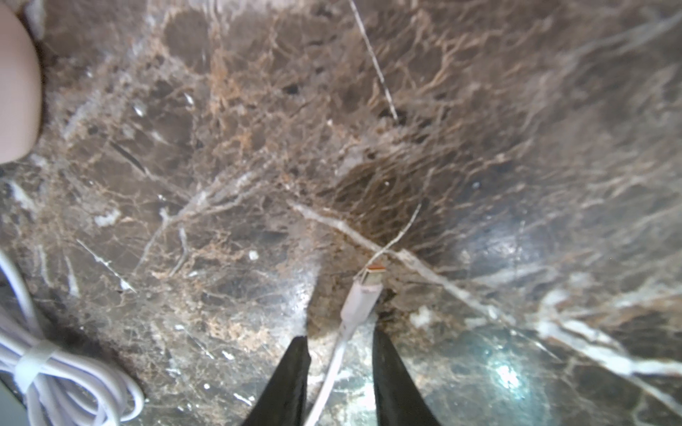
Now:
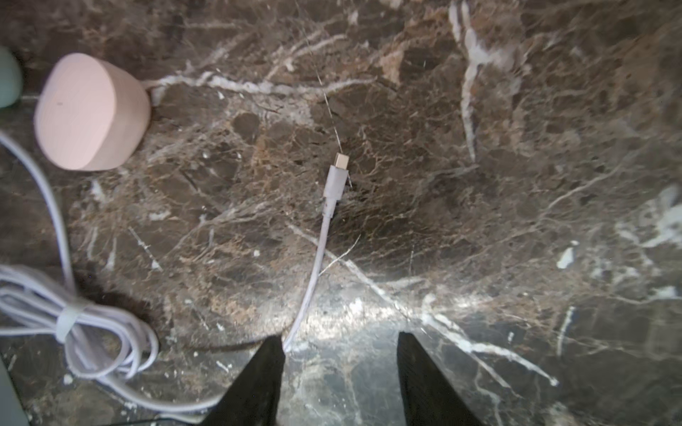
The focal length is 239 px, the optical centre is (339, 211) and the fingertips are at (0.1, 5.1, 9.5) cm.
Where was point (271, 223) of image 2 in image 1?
[266, 206]
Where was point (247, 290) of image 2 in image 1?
[252, 308]
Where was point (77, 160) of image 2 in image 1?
out of view
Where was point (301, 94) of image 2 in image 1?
out of view
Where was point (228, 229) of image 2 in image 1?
[204, 225]
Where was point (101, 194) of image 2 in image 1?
[27, 199]
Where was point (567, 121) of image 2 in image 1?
out of view
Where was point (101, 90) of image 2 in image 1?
out of view
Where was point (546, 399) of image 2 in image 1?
out of view
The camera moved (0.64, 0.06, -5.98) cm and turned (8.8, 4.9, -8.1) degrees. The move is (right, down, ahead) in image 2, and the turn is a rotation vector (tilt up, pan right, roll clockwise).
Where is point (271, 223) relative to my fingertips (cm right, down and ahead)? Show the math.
Same point in image 1: (266, 206)
Lens distortion: small
With the camera's turn undone = (266, 206) rotated by (-8.8, -4.9, 8.1) degrees = (241, 231)
Parallax in x = 241 − 271 = -30 px
Pixels from centre = 241 − 339 = -98 px
Depth = (focal length × move right − pixels from centre × move ahead) ÷ parallax = (239 × 0.64 − (-98) × (-5.98)) ÷ (-30) = (152.96 − 586.04) ÷ (-30) = -433.08 ÷ (-30) = 14.4 cm
Right of the camera = (x − centre x) × depth ÷ focal length = (271 − 339) × 14.4 ÷ 239 = -4.1 cm
Down from the camera = (y − centre y) × depth ÷ focal length = (223 − 211) × 14.4 ÷ 239 = 0.7 cm
Offset = (right, down, depth) − fingertips = (-4.1, 0.7, 14.4) − (0.1, 5.1, 9.5) = (-4.2, -4.4, 4.9) cm
Between the fingers? no
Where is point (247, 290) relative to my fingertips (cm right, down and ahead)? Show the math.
Same point in image 1: (252, 308)
Lens distortion: small
With the camera's turn undone = (252, 308) rotated by (-8.8, -4.9, 8.1) degrees = (203, 342)
Parallax in y = 342 − 290 = 52 px
Pixels from centre = 342 − 211 = 131 px
Depth = (focal length × move down − pixels from centre × move ahead) ÷ parallax = (239 × 0.06 − 131 × (-5.98)) ÷ 52 = (14.34 − (-783.38)) ÷ 52 = 797.72 ÷ 52 = 15.3 cm
Right of the camera ≈ -5.9 cm
Down from the camera ≈ 4.7 cm
Offset = (right, down, depth) − fingertips = (-5.9, 4.7, 15.3) − (0.1, 5.1, 9.5) = (-6.0, -0.4, 5.8) cm
Between the fingers? no
